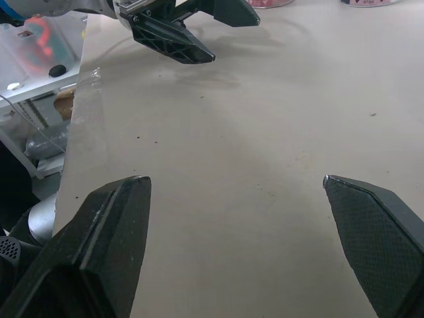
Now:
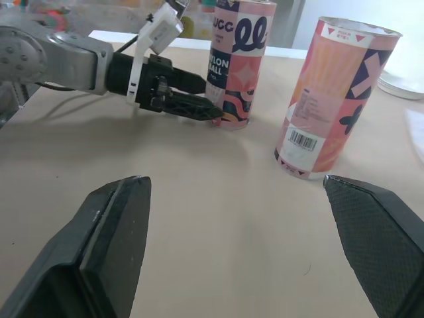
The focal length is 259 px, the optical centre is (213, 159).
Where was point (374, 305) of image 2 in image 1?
on the gripper
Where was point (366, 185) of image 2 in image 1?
on the gripper
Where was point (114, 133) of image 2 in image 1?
hidden
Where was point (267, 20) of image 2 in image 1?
out of view
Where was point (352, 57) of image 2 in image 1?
out of view
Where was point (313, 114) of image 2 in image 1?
out of view
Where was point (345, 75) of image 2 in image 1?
out of view
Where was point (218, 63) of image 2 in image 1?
out of view
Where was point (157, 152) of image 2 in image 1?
[237, 32]
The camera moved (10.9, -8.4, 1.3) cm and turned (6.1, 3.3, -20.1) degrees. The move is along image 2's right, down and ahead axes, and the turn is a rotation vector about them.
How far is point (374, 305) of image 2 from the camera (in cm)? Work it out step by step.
In image 1: it moves with the camera, so can't triangulate
Depth by eye ≈ 7.2 cm
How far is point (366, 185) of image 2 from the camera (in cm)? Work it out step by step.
In image 1: it moves with the camera, so can't triangulate
Depth by eye ≈ 8.2 cm
